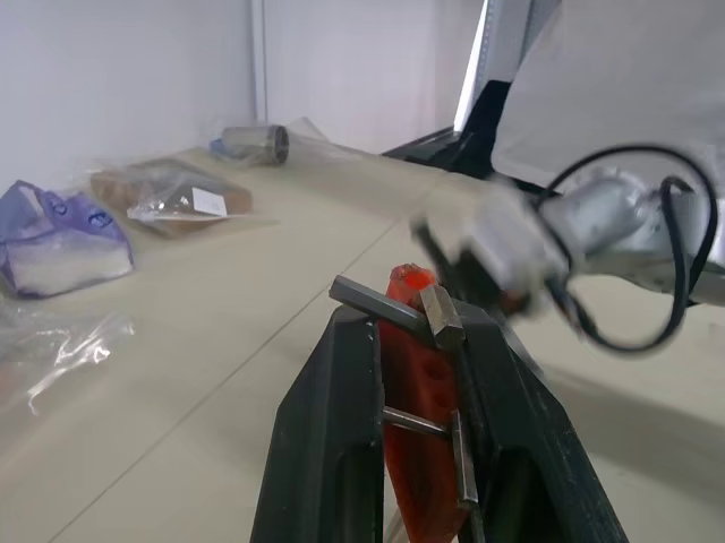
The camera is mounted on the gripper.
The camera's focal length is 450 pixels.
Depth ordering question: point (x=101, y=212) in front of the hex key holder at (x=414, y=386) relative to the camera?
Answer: nope
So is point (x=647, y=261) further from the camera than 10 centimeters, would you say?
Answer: yep
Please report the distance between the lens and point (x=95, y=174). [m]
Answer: The depth is 0.528 meters.
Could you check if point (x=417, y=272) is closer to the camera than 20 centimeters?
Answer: yep
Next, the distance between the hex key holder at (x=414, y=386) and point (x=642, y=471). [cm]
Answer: Just about 28.8 centimeters.
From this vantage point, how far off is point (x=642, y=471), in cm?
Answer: Point (x=642, y=471) sits about 28.0 centimeters away.
